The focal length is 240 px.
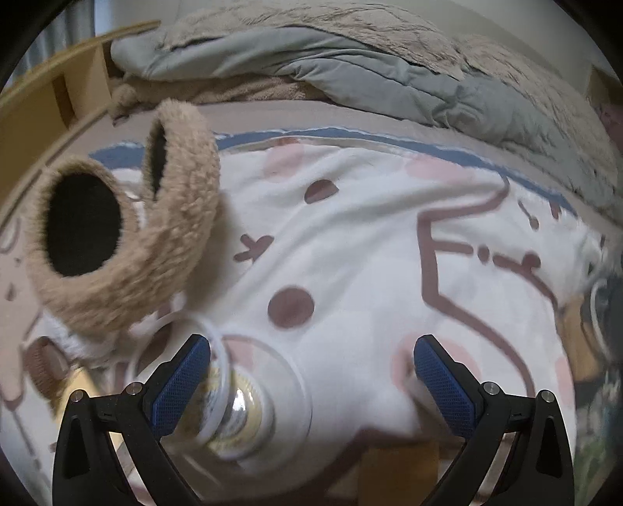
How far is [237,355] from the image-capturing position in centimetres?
11.5

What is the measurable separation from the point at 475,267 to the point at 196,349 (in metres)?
0.181

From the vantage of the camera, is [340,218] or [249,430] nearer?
[249,430]

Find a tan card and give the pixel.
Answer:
(397,475)

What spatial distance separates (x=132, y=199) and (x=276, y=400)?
21.1 cm

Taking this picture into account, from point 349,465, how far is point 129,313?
4.79 inches

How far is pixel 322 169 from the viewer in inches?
6.27

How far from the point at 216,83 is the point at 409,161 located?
44.4cm

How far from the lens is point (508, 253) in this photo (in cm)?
15.2

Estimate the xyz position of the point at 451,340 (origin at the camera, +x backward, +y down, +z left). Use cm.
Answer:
(-12.2, 4.3, -8.2)

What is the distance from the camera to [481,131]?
33.3cm

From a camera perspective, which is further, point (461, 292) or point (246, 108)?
point (246, 108)

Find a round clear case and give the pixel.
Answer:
[238, 413]

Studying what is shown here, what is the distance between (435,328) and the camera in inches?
4.90

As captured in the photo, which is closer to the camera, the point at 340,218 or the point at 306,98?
the point at 340,218

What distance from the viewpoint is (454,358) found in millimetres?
116

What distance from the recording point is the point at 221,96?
14.75 inches

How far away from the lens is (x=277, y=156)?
16.0cm

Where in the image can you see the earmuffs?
(129, 241)

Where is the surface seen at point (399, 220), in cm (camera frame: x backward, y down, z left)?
(-15.4, -3.2, -5.8)
